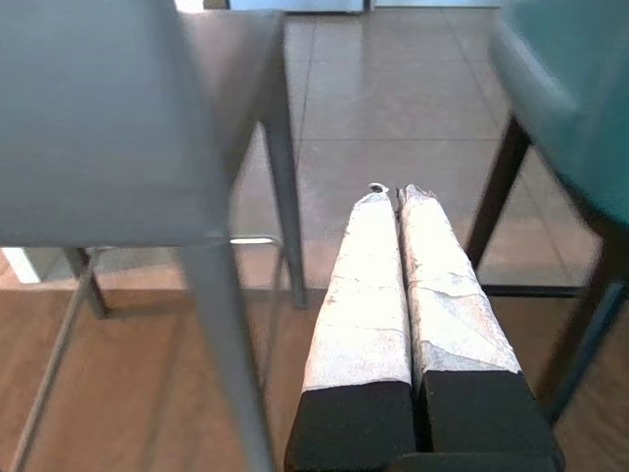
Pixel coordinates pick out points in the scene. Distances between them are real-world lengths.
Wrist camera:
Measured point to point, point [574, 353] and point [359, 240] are 43.9 centimeters apart.
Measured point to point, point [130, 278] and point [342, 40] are 139.1 centimeters apart.
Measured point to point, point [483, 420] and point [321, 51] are 203.9 centimeters apart.
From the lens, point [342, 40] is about 204.7 centimeters away.
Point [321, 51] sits 197.3 centimeters from the camera.
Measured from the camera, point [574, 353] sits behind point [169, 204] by 12.6 centimeters.
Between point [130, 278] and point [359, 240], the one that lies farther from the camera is point [130, 278].
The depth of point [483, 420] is 7.2 centimeters.
